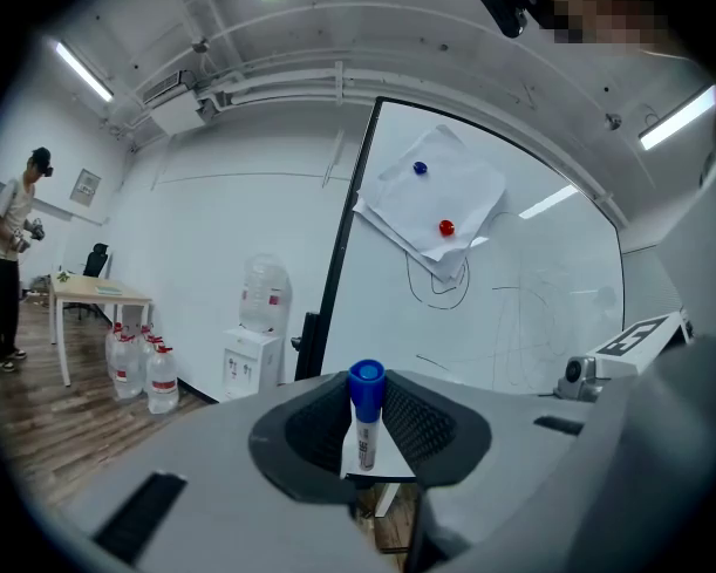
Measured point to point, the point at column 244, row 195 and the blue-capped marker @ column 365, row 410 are 1873 mm apart.
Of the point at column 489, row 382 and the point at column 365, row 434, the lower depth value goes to the point at column 365, row 434.
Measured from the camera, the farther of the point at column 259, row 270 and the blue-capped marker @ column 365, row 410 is the point at column 259, row 270.
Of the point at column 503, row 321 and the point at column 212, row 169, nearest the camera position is the point at column 503, row 321.
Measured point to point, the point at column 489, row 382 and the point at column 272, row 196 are 1752 mm apart.
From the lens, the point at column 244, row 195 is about 1357 mm away.
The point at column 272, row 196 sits 1346 mm from the camera.
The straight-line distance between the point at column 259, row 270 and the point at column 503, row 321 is 1164 mm.
